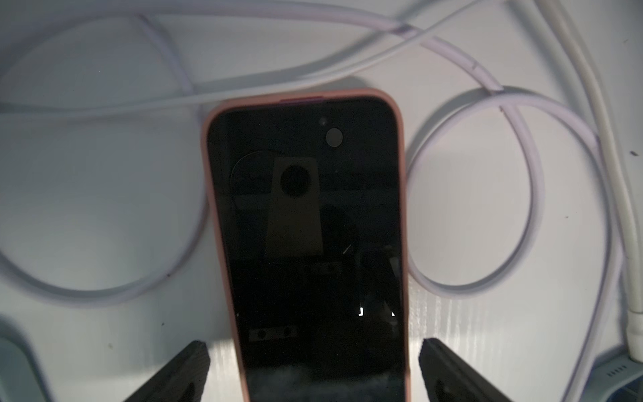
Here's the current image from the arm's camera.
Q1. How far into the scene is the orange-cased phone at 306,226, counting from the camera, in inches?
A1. approximately 3.3 inches

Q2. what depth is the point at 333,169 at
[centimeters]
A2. approximately 8.2 centimeters

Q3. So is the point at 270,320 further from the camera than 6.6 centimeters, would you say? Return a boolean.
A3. true

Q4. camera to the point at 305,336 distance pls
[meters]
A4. approximately 0.089 meters

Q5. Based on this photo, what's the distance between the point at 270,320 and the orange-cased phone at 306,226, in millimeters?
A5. approximately 37 millimeters

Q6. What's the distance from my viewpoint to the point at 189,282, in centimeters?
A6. approximately 9.4 centimeters

